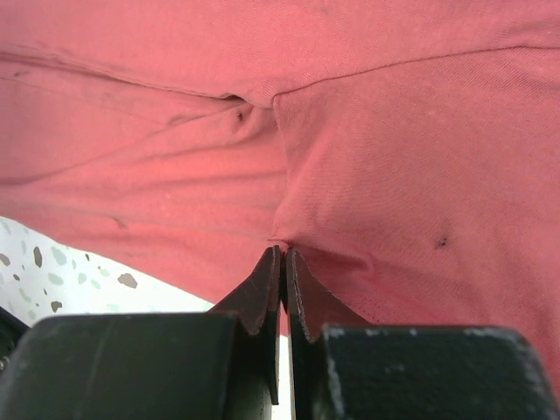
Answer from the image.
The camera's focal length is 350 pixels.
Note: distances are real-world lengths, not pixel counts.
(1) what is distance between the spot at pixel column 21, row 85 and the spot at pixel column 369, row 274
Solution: approximately 10.8 inches
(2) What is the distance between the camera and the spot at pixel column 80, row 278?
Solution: approximately 11.1 inches
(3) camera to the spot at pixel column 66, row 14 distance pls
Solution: approximately 8.6 inches
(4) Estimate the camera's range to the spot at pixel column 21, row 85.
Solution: approximately 9.7 inches
